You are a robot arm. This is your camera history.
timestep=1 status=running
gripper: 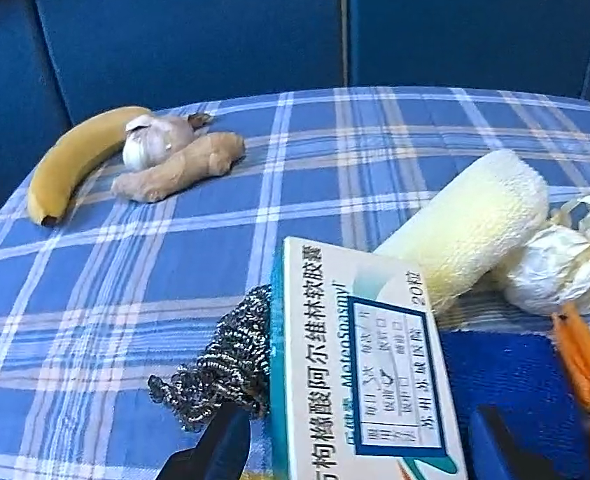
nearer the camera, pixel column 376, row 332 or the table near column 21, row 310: pixel column 376, row 332
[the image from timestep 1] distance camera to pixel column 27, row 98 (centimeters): 46.4
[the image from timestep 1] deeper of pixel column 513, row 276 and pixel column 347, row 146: pixel column 347, row 146
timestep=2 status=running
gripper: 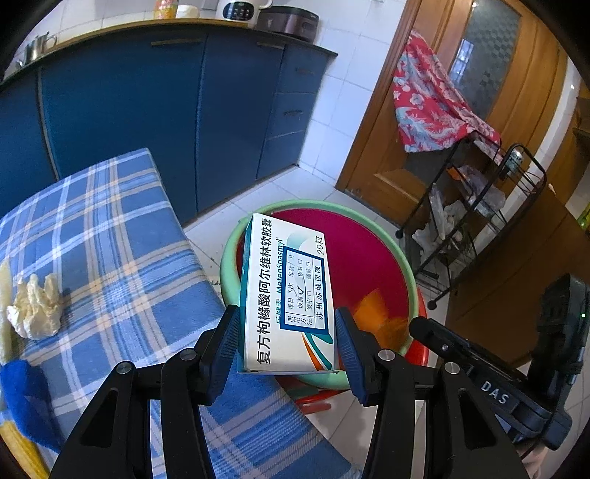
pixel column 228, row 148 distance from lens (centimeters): 80.7
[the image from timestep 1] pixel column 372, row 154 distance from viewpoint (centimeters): 28.0
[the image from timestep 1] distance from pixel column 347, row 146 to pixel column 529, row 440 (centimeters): 22.7
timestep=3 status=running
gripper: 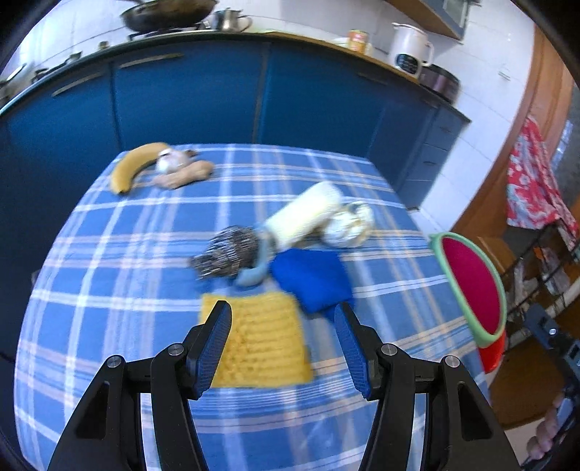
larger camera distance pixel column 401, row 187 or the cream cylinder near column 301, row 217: pixel column 401, row 187
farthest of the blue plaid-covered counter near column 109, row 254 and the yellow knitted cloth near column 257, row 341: blue plaid-covered counter
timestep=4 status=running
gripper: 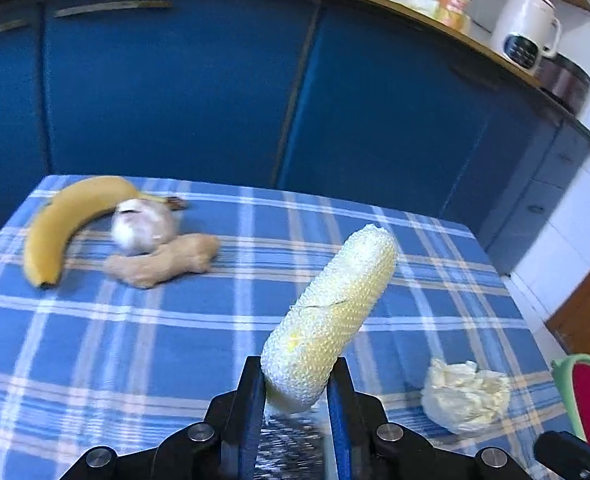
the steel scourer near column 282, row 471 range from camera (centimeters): 12.6
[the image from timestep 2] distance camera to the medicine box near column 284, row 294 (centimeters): 11.1
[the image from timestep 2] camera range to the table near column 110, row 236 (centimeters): 17.5
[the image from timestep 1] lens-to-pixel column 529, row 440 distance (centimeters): 9.8
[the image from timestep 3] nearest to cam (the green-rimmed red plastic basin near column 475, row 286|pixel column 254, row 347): pixel column 254, row 347
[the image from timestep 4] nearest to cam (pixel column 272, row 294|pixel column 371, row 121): pixel column 272, row 294
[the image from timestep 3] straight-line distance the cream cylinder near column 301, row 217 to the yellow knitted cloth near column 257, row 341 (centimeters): 12.6
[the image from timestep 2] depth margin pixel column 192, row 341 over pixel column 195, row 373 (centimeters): 7.3
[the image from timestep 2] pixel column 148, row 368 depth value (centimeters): 6.9
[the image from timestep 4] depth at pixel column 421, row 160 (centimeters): 68.5
